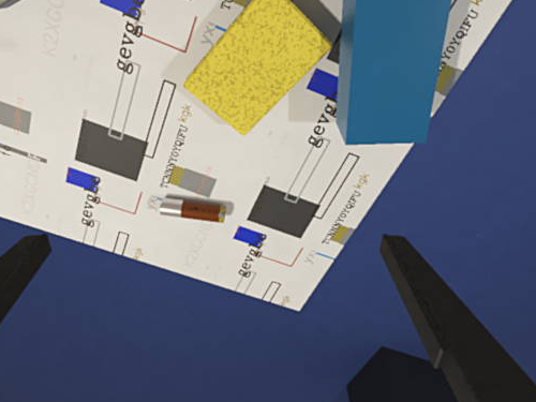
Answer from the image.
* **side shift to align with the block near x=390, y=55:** 4.4 inches right.
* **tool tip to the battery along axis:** 8.6 inches.
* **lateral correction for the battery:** 1.9 inches left.
